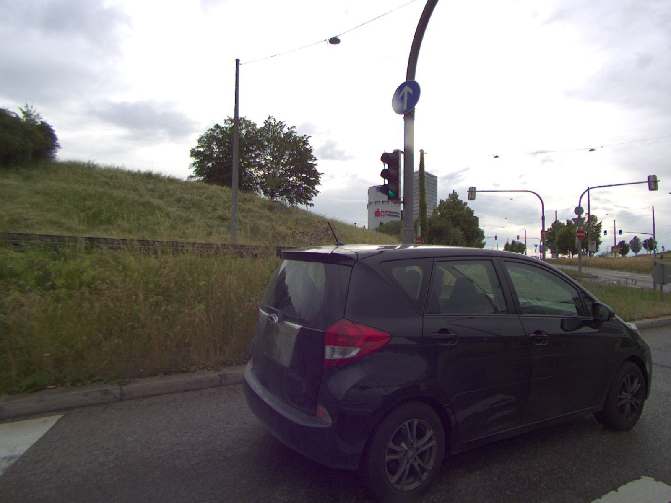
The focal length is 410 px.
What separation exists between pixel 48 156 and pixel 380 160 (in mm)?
32204

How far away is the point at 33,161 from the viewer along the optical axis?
28844 mm

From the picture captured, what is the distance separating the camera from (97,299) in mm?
5039

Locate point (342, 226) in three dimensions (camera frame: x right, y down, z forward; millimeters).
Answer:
(665, -2315, 40254)

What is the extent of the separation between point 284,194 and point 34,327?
129ft

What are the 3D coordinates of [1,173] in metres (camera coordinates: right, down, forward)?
(-20.07, -4.51, 24.10)

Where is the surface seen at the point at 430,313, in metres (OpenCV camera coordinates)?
(0.70, 0.44, 3.06)

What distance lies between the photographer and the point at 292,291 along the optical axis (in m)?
2.37

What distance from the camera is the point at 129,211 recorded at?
2420 cm

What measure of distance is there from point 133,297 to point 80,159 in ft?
103

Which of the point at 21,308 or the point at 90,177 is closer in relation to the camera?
the point at 21,308

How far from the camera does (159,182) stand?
109 ft

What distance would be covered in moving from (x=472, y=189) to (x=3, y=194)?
30.3 meters

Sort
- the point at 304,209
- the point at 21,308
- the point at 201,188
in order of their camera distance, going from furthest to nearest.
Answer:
1. the point at 304,209
2. the point at 201,188
3. the point at 21,308

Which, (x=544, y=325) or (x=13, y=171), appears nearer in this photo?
(x=544, y=325)

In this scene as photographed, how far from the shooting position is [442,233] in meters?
48.3

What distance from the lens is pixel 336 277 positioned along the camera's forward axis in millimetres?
2521

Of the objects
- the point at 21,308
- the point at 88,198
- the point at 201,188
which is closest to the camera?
the point at 21,308

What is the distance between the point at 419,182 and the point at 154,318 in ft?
129

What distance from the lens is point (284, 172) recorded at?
4505 cm

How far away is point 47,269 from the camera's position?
18.4ft

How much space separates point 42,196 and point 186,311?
72.7 feet

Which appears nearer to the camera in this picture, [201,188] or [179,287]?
[179,287]
